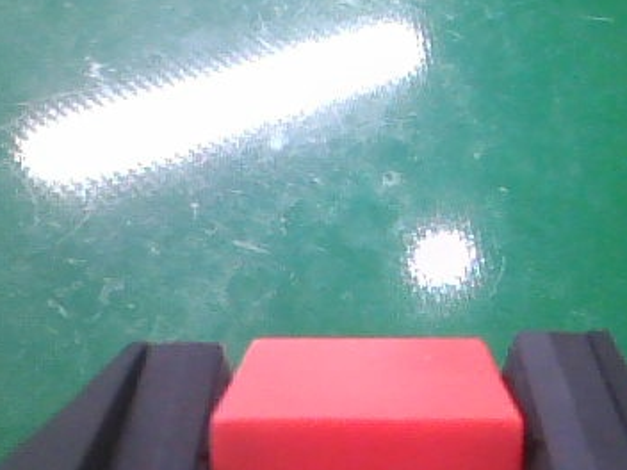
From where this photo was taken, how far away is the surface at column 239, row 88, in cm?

39.7 cm

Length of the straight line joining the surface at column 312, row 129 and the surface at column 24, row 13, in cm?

15.3 cm

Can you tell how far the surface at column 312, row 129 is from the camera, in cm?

38.5 cm

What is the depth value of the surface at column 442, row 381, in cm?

10.5 cm

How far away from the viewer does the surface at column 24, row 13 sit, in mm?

423 mm

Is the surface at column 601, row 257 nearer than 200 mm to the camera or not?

No

